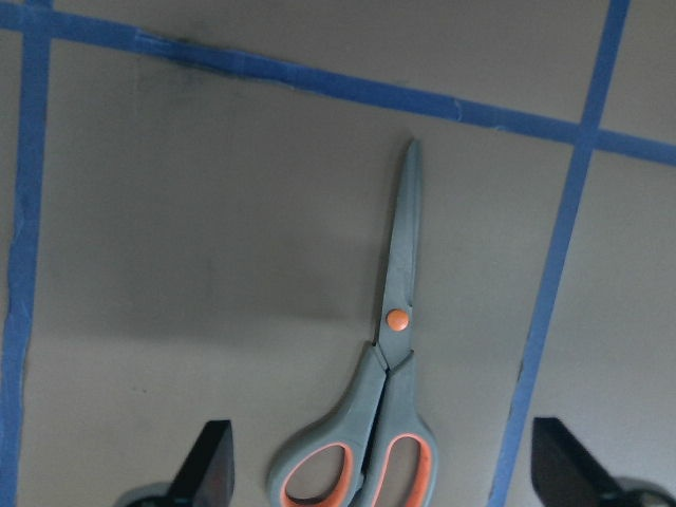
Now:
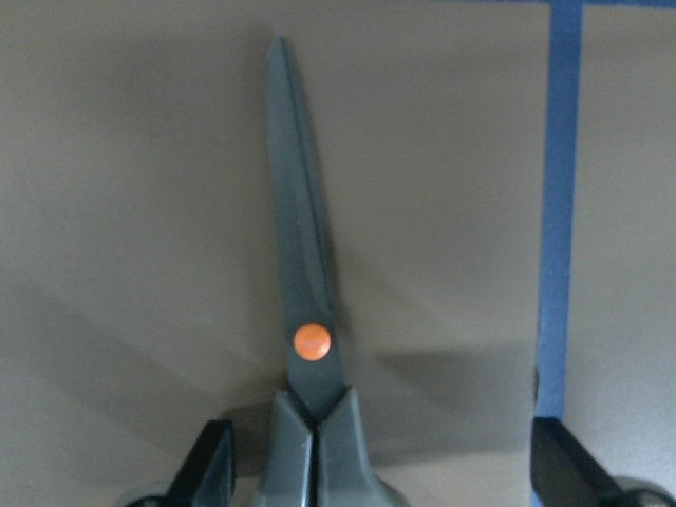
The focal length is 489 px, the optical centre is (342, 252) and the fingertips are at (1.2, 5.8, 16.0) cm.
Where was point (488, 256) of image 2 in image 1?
[508, 284]
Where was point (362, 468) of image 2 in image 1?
[411, 401]
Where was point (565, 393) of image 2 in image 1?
[537, 379]
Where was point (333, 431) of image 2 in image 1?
[398, 376]
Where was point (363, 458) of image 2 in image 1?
[413, 396]
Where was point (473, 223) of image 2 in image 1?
[504, 263]
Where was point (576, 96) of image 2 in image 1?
[578, 201]
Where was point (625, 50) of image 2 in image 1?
[613, 180]
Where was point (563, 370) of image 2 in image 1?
[538, 364]
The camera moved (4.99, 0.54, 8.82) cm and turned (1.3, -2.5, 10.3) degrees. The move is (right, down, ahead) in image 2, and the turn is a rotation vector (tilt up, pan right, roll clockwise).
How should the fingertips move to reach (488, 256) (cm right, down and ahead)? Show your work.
Same point in image 1: (508, 284)
Lens distortion: small
Without the rotation = (508, 284) rotated by (-1.3, 2.5, -10.3) degrees = (536, 263)
Shift in x = 536 - 488 = 48 px
Pixels from centre = 536 - 342 = 194 px
Depth = (focal length * move right - pixels from centre * move ahead) / shift = (489 * 4.99 - 194 * 8.82) / 48 = (2440.11 - 1711.08) / 48 = 729.03 / 48 = 15.2 cm
Right of the camera = (x - centre x) * depth / focal length = (488 - 342) * 15.2 / 489 = 4.5 cm
Down from the camera = (y - centre y) * depth / focal length = (256 - 252) * 15.2 / 489 = 0.1 cm
Offset = (right, down, depth) - fingertips = (4.5, 0.1, 15.2) - (1.2, 5.8, 16.0) = (3.3, -5.7, -0.8) cm
If I closed now, would that point be between the fingertips? no
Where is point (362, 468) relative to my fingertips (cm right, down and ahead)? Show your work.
Same point in image 1: (411, 401)
Lens distortion: small
Without the rotation = (411, 401) rotated by (-1.3, 2.5, -10.3) degrees = (460, 398)
Shift in x = 460 - 362 = 98 px
Pixels from centre = 460 - 342 = 118 px
Depth = (focal length * move right - pixels from centre * move ahead) / shift = (489 * 4.99 - 118 * 8.82) / 98 = (2440.11 - 1040.76) / 98 = 1399.35 / 98 = 14.3 cm
Right of the camera = (x - centre x) * depth / focal length = (362 - 342) * 14.3 / 489 = 0.6 cm
Down from the camera = (y - centre y) * depth / focal length = (468 - 252) * 14.3 / 489 = 6.3 cm
Offset = (right, down, depth) - fingertips = (0.6, 6.3, 14.3) - (1.2, 5.8, 16.0) = (-0.6, 0.5, -1.7) cm
If I closed now, would that point be between the fingertips? yes
